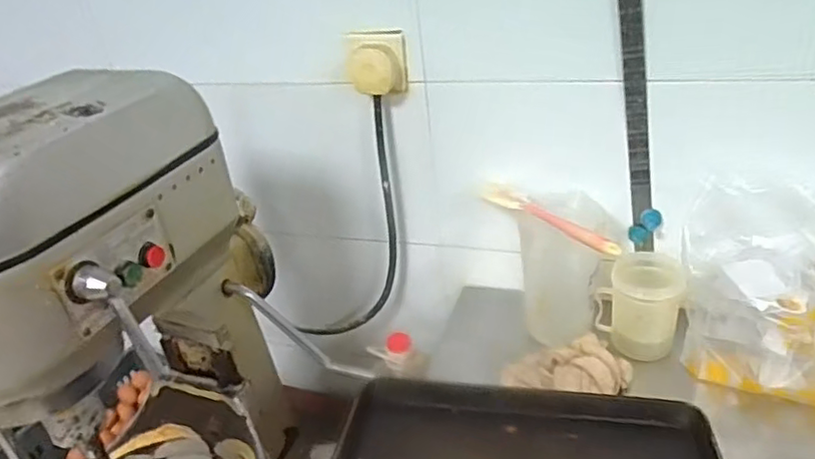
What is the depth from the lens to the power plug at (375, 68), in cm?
92.7
